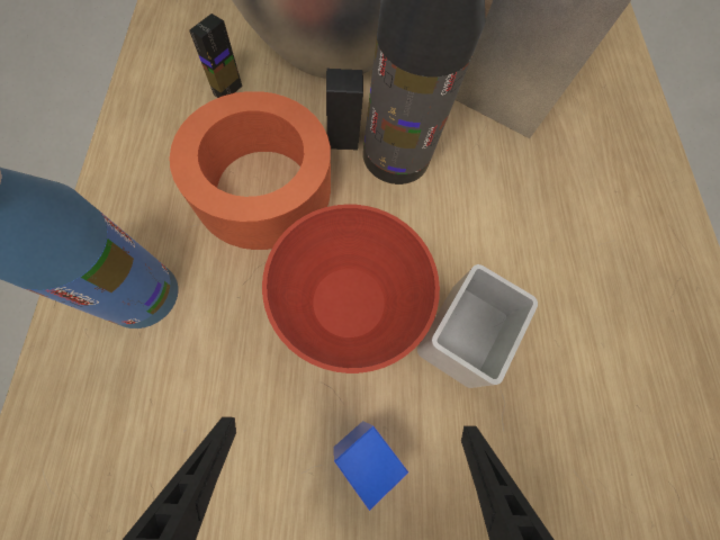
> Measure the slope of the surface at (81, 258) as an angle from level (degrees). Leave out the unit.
90
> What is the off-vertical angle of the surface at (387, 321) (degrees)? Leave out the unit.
40
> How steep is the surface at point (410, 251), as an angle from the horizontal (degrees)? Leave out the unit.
69
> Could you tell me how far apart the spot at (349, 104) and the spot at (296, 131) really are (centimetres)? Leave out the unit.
4.6
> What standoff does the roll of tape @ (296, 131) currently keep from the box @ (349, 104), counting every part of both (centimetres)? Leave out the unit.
1.1
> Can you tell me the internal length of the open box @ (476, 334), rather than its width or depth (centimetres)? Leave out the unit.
6.1
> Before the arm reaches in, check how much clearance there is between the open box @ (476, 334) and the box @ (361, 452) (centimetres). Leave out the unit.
6.1
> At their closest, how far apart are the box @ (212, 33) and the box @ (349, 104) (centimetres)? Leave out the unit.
9.4
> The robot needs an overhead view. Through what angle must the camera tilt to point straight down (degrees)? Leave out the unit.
21
